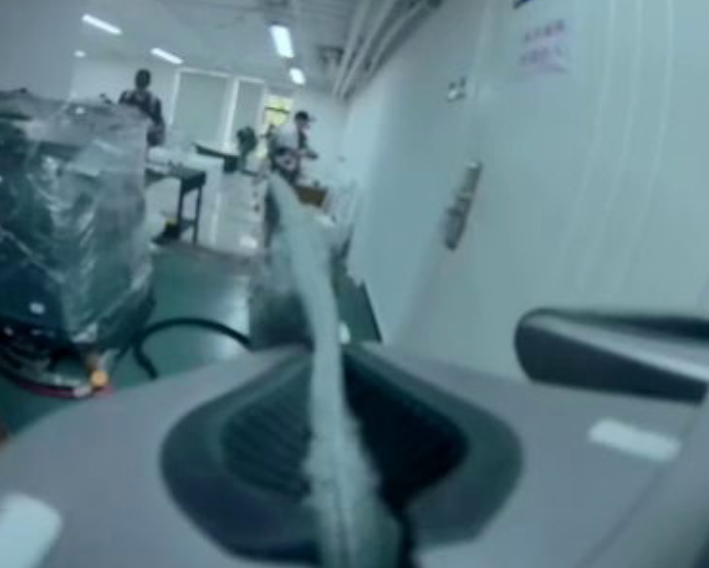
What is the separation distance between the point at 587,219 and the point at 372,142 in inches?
106.40

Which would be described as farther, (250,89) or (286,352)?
(250,89)

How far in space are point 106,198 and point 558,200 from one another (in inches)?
52.61

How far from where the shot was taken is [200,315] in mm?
1521

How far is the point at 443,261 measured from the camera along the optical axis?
1145 millimetres

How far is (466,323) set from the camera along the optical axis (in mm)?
949

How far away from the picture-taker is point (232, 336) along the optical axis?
4.847 feet

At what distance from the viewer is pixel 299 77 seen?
11.224 ft

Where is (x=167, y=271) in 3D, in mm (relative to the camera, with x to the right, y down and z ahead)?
(-1263, -29, 1755)

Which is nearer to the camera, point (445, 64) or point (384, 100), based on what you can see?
point (445, 64)

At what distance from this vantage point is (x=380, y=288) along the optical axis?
1916 mm

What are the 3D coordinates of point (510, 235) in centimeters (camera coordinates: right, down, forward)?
(44.6, -12.0, 77.2)

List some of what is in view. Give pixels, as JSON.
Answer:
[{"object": "dust bag", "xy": [317, 373]}]

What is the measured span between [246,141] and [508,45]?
397.5 centimetres

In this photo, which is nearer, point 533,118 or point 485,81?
point 533,118

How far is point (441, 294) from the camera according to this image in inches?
44.38

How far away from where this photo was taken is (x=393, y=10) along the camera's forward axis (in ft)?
5.51

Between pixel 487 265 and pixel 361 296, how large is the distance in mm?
1450
